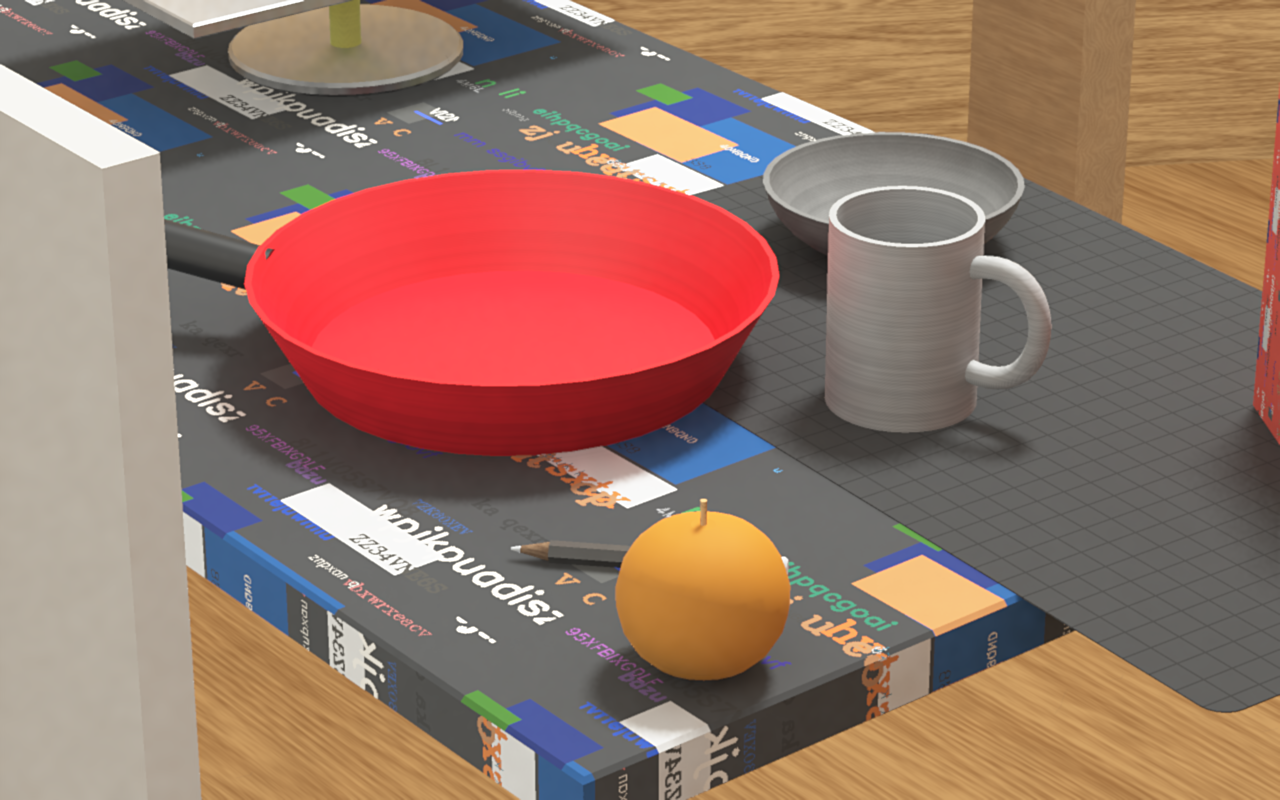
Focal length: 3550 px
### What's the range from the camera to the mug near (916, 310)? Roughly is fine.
About 1.5 metres.

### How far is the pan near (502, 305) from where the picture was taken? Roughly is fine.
About 1.7 metres.

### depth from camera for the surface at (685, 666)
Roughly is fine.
About 1.3 metres.

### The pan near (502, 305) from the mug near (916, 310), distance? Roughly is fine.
About 0.2 metres.

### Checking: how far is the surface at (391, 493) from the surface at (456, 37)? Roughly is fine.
About 0.5 metres.

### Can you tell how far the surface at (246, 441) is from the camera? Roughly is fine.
About 1.5 metres.

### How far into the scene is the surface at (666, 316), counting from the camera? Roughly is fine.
About 1.7 metres.

